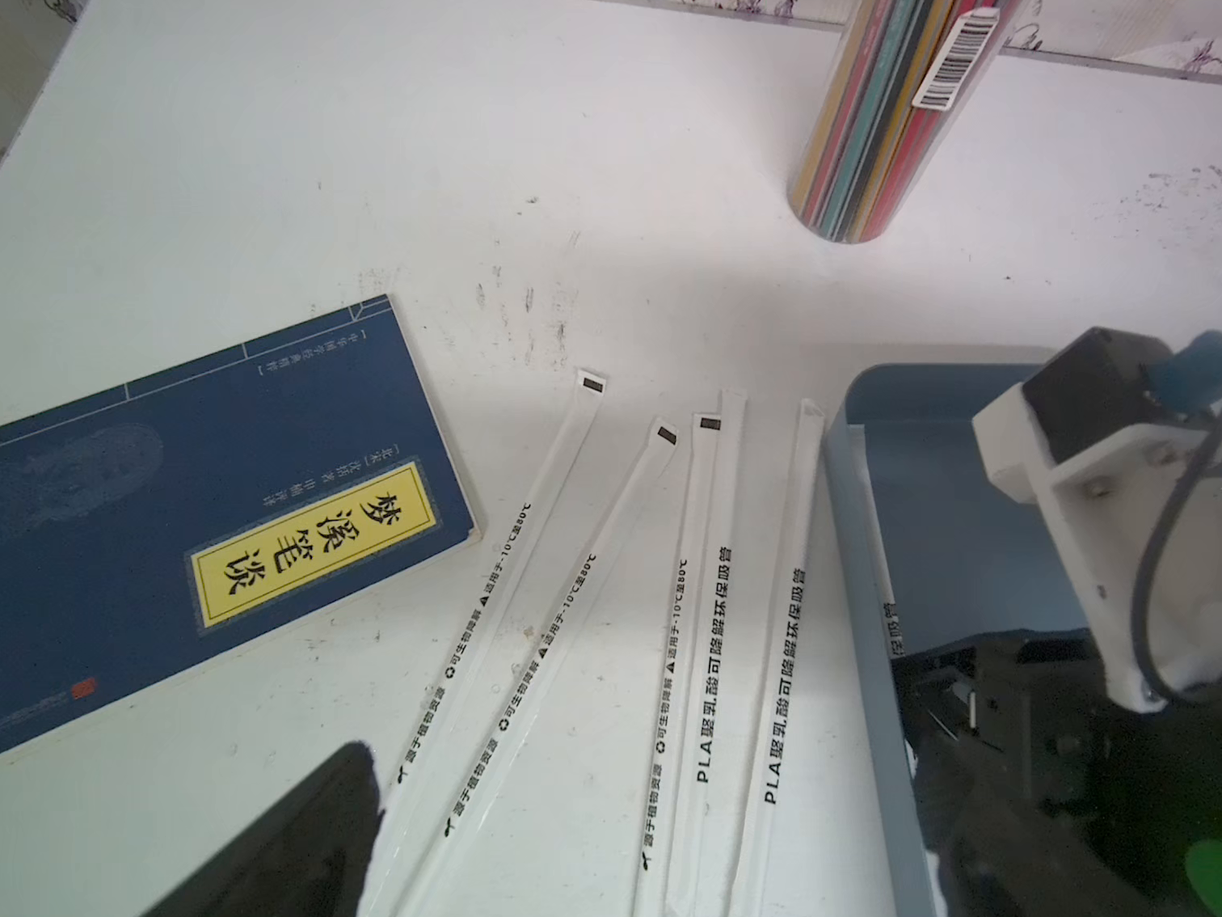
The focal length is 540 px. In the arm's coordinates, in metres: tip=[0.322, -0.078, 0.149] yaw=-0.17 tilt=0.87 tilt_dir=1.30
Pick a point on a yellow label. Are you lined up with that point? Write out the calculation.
Yellow label: pixel (301, 547)
Where the gripper would land if lowered straight down: (623, 731)
Gap right in the picture ≈ -0.135 m
Gap up in the picture ≈ 0.065 m
Picture right, in the arm's axes = (cos(yaw), sin(yaw)) = (cos(-0.17), sin(-0.17)) = (0.986, -0.169)
Picture up, in the arm's axes = (-sin(yaw), cos(yaw)) = (0.169, 0.986)
Move = gap right * picture right + gap up * picture up = -0.135 * (0.986, -0.169) + 0.065 * (0.169, 0.986) = (-0.122, 0.087) m
New position = tip + move = (0.322, -0.078) + (-0.122, 0.087) = (0.200, 0.009) m
Distance to move = sqrt((-0.122)^2 + 0.087^2) = 0.150 m
Lined up (within 0.02 m)? 0.150 >= 0.02, so no
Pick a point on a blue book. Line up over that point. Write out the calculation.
Blue book: pixel (171, 513)
Where the gripper would land if lowered straight down: (623, 731)
Gap right in the picture ≈ -0.190 m
Gap up in the picture ≈ 0.078 m
Picture right, in the arm's axes = (cos(yaw), sin(yaw)) = (cos(-0.17), sin(-0.17)) = (0.986, -0.169)
Picture up, in the arm's axes = (-sin(yaw), cos(yaw)) = (0.169, 0.986)
Move = gap right * picture right + gap up * picture up = -0.190 * (0.986, -0.169) + 0.078 * (0.169, 0.986) = (-0.174, 0.109) m
New position = tip + move = (0.322, -0.078) + (-0.174, 0.109) = (0.148, 0.031) m
Distance to move = sqrt((-0.174)^2 + 0.109^2) = 0.205 m
Lined up before the move (within 0.02 m)? 0.205 >= 0.02, so no
